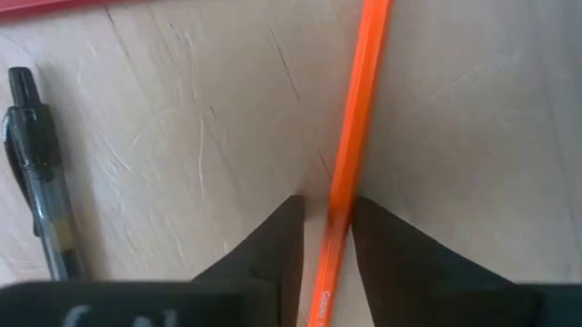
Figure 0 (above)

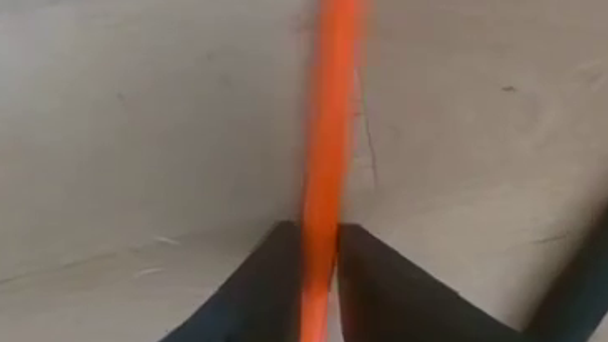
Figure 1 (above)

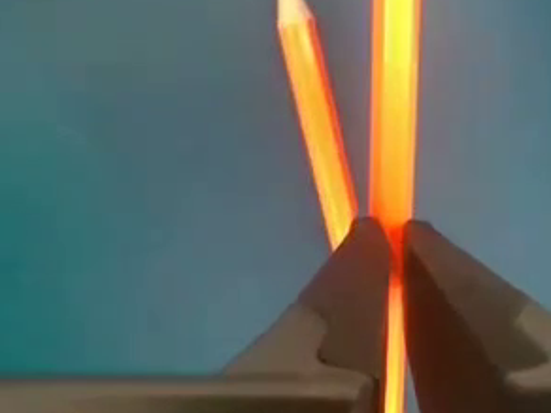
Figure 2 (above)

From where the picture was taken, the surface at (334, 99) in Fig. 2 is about 133 mm away.
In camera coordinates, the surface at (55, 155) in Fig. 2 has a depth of 134 mm.
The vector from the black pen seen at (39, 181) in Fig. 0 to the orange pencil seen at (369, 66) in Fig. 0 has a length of 102 mm.
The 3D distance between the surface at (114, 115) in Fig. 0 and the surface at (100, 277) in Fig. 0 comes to 61 mm.
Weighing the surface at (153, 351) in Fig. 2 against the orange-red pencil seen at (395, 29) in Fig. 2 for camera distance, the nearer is the orange-red pencil seen at (395, 29) in Fig. 2.
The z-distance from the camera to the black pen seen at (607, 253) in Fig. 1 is 123 mm.
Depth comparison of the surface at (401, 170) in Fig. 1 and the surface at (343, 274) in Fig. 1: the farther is the surface at (401, 170) in Fig. 1.
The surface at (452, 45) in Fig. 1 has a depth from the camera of 112 mm.
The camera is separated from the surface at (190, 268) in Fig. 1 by 110 mm.
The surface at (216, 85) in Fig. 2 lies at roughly 131 mm from the camera.
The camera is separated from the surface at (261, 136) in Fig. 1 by 107 mm.
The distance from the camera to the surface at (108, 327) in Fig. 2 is 148 mm.
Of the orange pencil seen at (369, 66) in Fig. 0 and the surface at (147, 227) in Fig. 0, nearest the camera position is the orange pencil seen at (369, 66) in Fig. 0.
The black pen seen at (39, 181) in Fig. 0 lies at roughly 103 mm from the camera.
